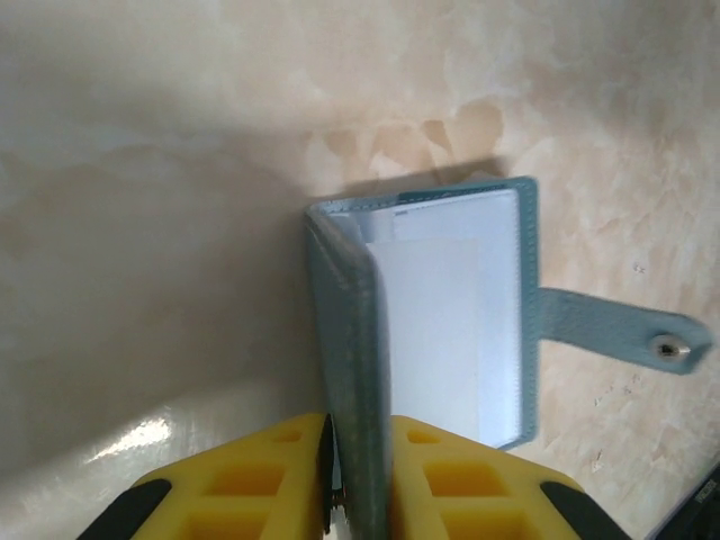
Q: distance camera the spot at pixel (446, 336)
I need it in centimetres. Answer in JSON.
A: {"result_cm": 14.7}
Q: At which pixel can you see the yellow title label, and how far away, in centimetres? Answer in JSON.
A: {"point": null, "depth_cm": null}
